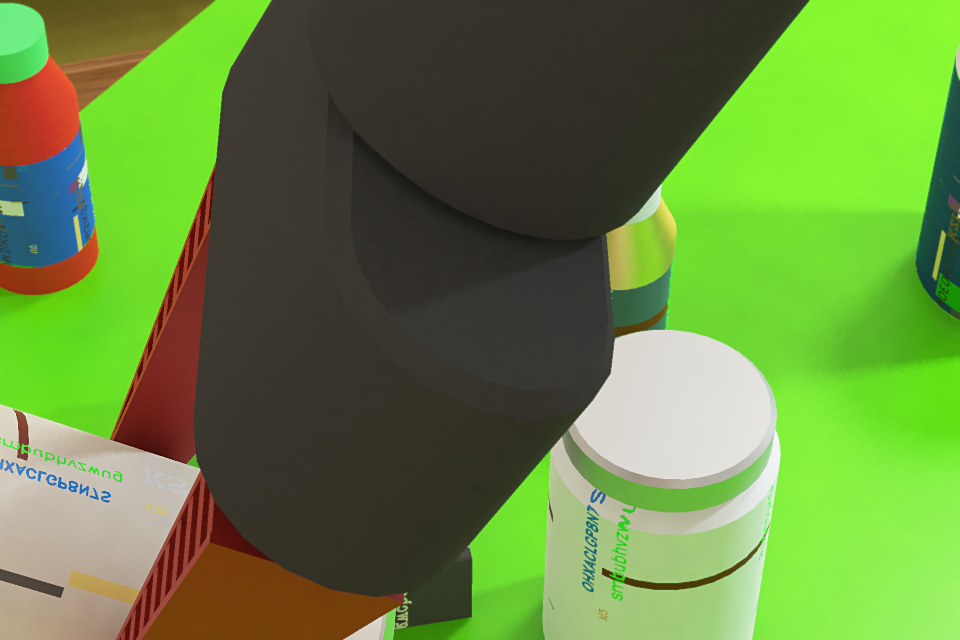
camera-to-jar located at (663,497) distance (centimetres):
69.9
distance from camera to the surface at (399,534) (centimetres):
39.6
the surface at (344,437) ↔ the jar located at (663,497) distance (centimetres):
32.7
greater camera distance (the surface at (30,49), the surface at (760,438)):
surface at (30,49)
